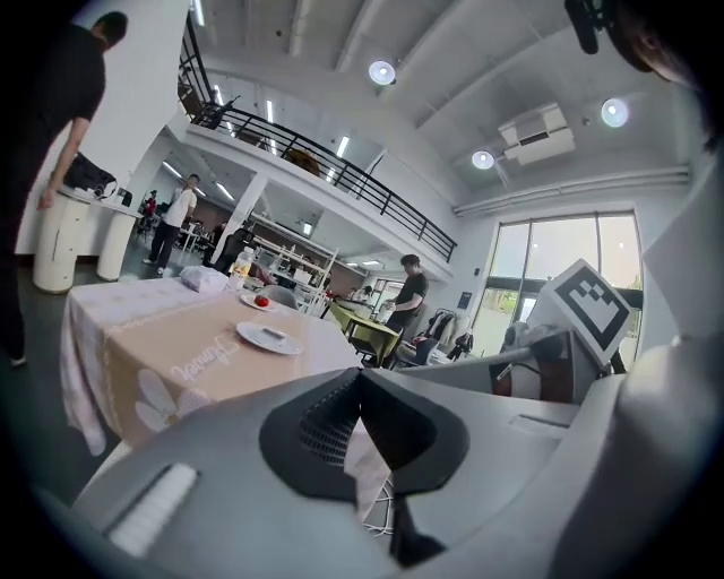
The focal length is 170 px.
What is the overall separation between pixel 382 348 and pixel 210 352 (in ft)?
5.980

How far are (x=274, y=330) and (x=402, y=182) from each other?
4771 millimetres

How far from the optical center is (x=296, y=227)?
5.056 meters

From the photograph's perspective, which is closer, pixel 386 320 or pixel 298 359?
pixel 298 359

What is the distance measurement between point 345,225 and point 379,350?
3.014 metres

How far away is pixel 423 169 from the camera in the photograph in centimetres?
405.9

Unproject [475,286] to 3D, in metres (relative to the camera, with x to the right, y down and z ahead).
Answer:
(2.860, 0.015, 3.804)

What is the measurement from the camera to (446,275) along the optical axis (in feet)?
14.762

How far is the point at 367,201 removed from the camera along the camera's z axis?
12.343 ft

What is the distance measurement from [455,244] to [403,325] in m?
3.912

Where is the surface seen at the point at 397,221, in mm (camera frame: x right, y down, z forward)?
(900, -1611, 4019)

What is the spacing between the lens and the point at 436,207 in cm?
446.8

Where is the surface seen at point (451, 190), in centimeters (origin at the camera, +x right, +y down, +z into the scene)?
(276.0, -291.5, 444.5)

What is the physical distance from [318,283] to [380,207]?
230.5cm

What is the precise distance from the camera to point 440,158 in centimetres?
403.2

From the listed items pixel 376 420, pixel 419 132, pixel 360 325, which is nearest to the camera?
pixel 376 420

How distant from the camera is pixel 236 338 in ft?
1.075

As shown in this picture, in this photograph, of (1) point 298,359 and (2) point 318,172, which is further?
(2) point 318,172

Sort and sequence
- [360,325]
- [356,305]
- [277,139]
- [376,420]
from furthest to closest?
[277,139] > [356,305] > [360,325] > [376,420]

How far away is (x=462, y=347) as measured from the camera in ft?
10.535

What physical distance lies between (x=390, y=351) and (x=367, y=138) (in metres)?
4.777

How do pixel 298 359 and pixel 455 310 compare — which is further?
pixel 455 310

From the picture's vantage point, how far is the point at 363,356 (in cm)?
198.0
